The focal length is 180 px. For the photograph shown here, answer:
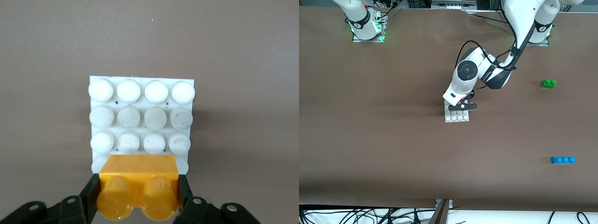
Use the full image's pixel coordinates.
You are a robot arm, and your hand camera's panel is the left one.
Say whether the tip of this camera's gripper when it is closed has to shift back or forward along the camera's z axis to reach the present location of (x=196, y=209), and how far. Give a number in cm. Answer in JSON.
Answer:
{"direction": "back", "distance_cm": 6.1}

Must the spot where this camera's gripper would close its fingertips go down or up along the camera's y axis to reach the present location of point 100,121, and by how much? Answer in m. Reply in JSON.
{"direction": "up", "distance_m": 0.053}

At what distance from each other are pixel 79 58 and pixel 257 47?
222 millimetres

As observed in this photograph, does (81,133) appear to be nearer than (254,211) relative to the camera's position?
Yes

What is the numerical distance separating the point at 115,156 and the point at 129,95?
0.238ft

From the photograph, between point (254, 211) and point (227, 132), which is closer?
point (227, 132)

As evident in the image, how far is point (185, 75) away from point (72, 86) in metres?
0.141

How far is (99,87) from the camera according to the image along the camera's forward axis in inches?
8.08

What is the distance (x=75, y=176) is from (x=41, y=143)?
0.064 m

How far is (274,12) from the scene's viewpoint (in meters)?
0.218

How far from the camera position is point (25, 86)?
220mm

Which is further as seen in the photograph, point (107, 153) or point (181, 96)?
point (107, 153)

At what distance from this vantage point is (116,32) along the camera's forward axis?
0.214 meters

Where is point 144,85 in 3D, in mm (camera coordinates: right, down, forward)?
(-8, -35, 222)

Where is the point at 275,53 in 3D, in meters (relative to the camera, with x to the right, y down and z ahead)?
(0.159, -0.077, 0.229)

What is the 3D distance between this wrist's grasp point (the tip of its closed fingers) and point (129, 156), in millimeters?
25

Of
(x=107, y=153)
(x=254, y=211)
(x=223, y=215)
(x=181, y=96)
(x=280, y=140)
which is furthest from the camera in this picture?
(x=254, y=211)

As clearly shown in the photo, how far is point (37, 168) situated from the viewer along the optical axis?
243mm

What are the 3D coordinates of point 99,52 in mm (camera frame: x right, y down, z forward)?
(-62, -74, 218)

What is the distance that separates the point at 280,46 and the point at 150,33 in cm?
16.6

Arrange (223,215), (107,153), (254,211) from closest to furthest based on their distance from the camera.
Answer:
(223,215)
(107,153)
(254,211)

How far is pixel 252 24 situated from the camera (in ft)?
0.720

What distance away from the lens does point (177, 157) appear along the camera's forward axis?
23.4 cm

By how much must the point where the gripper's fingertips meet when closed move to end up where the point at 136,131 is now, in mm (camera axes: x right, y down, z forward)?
(-7, -39, 69)

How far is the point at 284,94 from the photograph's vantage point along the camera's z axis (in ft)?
0.789

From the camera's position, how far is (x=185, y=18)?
215 mm

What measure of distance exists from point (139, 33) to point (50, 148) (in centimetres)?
18.7
